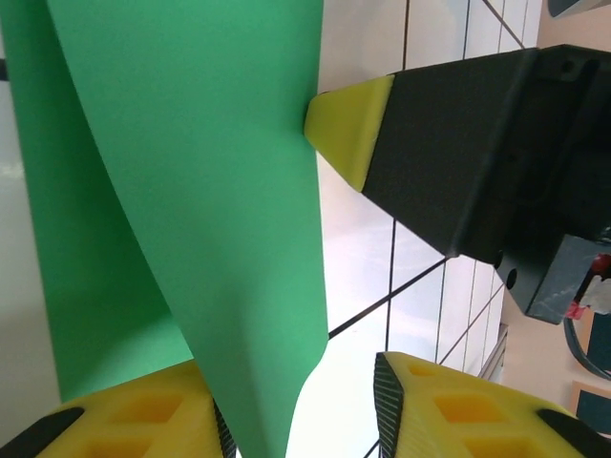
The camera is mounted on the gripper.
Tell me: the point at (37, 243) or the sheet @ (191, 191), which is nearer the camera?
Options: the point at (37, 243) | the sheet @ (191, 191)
the point at (37, 243)

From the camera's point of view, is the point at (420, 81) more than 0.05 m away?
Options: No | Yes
Yes

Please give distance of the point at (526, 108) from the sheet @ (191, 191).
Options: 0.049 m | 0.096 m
0.096 m

